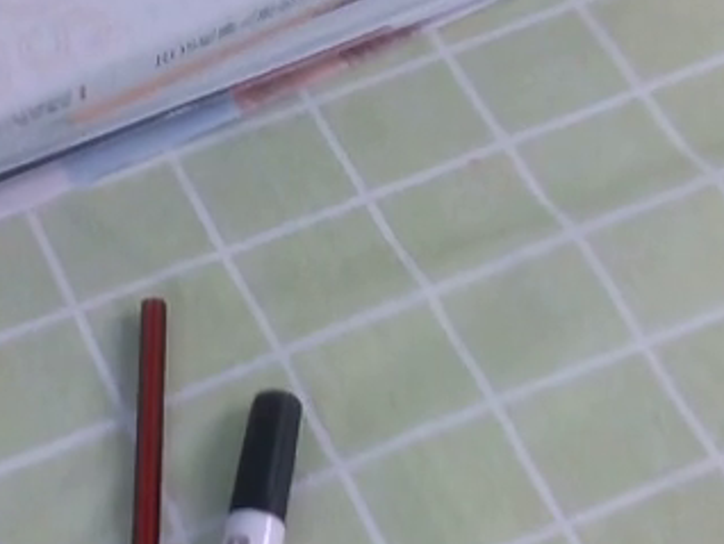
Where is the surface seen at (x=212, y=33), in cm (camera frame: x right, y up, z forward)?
(-4.1, 6.5, 38.4)

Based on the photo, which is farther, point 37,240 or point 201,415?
point 37,240

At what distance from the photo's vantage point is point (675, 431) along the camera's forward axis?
389mm

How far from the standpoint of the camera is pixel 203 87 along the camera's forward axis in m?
0.411

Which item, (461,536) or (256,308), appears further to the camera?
(256,308)

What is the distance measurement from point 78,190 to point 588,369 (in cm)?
15.9

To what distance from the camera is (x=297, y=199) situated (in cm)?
42.0

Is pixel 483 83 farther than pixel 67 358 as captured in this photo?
Yes

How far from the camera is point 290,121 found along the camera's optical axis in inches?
17.12

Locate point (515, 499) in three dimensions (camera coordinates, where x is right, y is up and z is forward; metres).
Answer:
(0.041, -0.061, 0.374)

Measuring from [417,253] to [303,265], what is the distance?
0.034m

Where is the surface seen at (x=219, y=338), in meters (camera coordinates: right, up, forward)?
(-0.040, -0.019, 0.394)

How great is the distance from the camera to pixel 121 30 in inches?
14.72

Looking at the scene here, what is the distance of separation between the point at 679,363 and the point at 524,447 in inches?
2.06

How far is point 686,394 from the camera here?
395mm

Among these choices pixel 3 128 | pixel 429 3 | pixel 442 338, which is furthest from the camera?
pixel 429 3

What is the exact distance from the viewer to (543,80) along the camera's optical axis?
0.449m

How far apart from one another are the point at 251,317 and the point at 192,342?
19 mm

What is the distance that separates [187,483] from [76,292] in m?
0.070

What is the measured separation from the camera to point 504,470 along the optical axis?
379 millimetres

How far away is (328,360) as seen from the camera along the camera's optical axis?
392 mm

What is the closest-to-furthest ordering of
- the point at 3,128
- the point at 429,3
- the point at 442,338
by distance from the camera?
1. the point at 3,128
2. the point at 442,338
3. the point at 429,3
